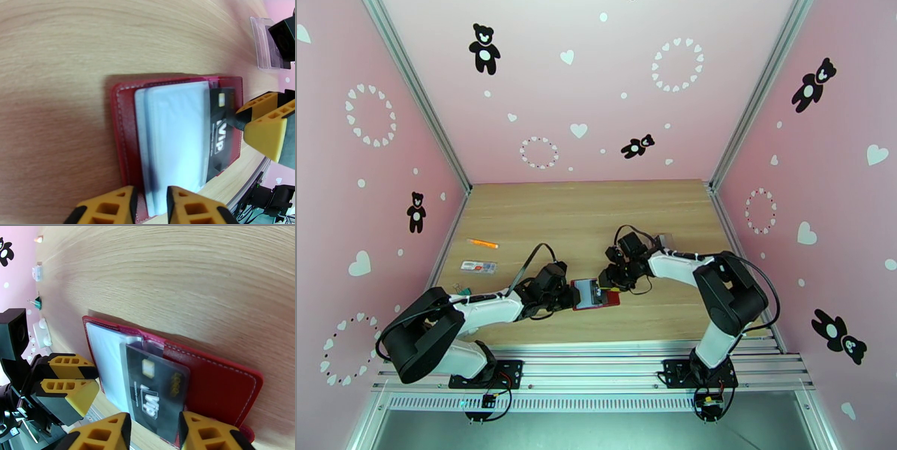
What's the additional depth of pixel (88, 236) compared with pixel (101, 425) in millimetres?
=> 40 mm
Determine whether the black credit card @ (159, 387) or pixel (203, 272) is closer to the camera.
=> pixel (203, 272)
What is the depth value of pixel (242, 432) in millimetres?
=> 72 mm
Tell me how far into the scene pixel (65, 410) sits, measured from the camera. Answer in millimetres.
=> 127 mm
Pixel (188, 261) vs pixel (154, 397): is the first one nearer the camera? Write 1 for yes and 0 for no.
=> 1
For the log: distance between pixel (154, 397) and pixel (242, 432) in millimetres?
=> 67 mm
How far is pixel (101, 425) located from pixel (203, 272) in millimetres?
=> 91 mm
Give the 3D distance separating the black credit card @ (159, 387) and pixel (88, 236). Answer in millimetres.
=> 144 mm
